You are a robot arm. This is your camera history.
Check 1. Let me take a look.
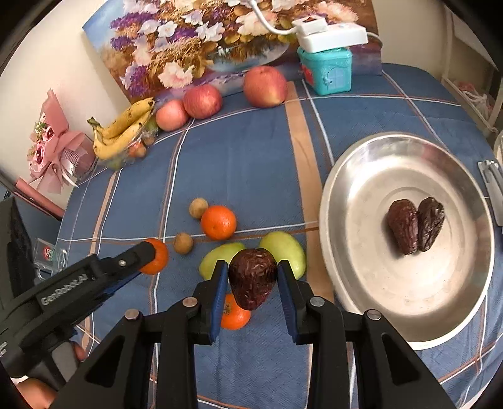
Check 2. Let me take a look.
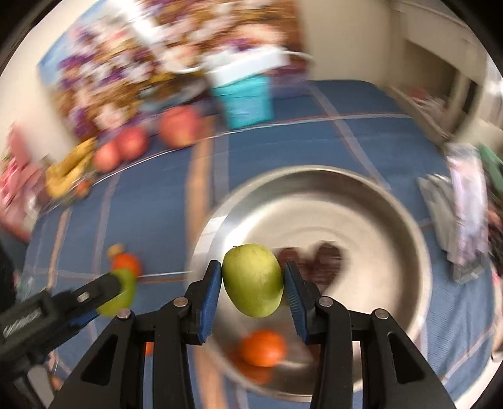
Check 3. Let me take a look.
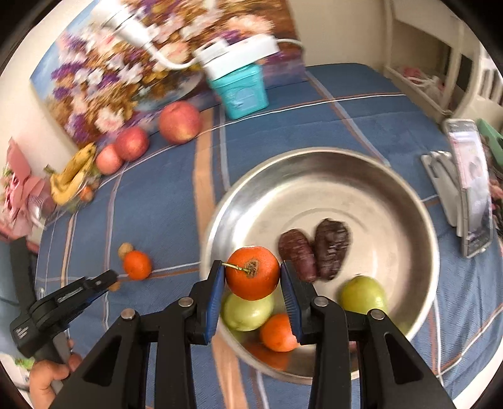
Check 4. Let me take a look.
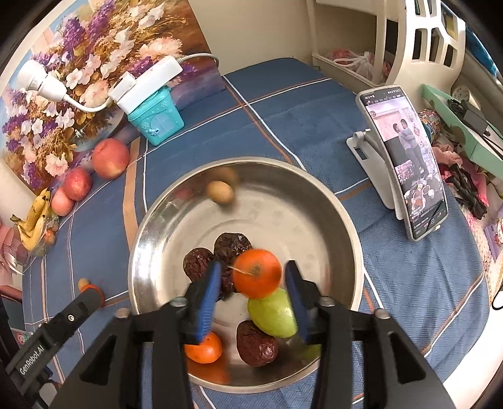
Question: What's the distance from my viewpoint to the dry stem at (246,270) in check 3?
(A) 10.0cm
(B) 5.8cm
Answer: (A)

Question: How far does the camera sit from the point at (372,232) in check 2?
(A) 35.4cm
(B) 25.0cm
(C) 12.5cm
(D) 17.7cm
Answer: (D)

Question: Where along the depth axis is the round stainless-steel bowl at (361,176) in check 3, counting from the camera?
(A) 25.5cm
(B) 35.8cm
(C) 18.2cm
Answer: (C)

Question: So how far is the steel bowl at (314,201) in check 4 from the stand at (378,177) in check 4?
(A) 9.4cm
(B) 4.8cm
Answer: (A)

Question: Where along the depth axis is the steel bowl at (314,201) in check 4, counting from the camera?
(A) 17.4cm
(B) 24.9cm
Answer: (A)

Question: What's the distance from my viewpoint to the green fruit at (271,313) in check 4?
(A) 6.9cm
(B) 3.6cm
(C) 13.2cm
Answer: (C)

